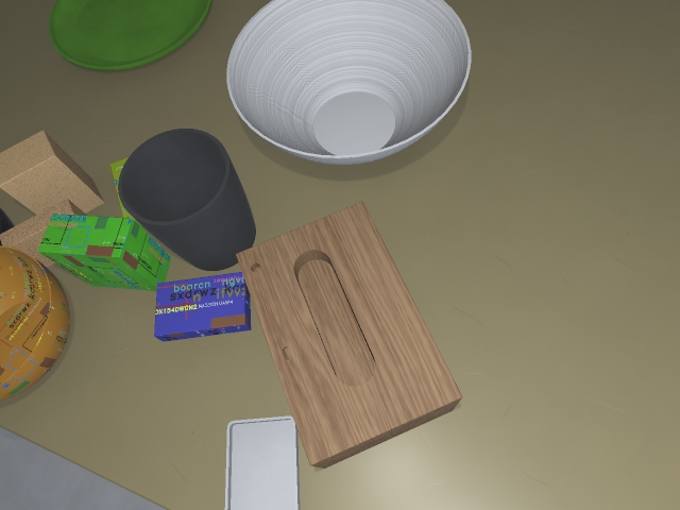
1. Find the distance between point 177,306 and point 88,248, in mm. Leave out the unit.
95
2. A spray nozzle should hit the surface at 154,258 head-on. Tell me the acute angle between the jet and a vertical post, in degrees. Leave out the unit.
90
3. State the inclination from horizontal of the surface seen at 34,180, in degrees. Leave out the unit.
90
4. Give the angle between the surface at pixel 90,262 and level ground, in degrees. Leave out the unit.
90
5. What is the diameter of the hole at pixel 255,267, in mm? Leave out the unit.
8
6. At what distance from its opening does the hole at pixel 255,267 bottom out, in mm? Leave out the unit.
9
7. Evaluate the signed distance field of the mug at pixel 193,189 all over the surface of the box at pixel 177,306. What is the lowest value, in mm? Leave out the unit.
12
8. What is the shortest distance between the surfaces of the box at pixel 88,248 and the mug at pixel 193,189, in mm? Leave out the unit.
5
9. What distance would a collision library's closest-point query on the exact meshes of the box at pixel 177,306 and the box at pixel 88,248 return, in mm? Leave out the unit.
4
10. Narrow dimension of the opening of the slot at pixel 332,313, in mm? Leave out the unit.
32
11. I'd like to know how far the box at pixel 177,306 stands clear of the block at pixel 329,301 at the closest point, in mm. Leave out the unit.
9
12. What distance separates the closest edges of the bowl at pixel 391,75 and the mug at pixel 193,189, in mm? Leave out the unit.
31
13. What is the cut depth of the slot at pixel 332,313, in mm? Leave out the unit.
20
